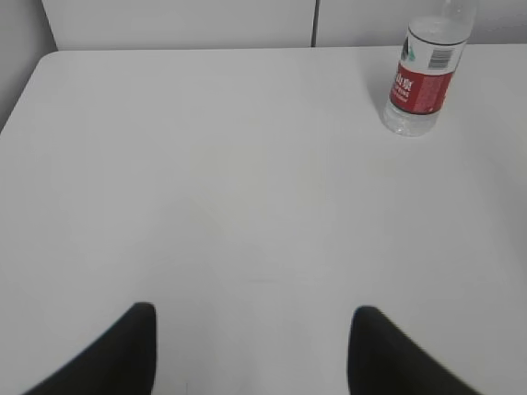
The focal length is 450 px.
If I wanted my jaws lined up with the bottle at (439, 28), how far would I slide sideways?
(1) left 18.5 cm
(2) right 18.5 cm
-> 2
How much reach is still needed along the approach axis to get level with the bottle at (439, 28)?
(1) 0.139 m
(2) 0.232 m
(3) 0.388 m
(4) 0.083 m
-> 3
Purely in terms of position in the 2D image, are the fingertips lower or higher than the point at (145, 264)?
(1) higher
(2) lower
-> 2
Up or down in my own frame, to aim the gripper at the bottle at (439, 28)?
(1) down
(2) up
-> 2
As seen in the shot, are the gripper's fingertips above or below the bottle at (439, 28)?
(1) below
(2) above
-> 1
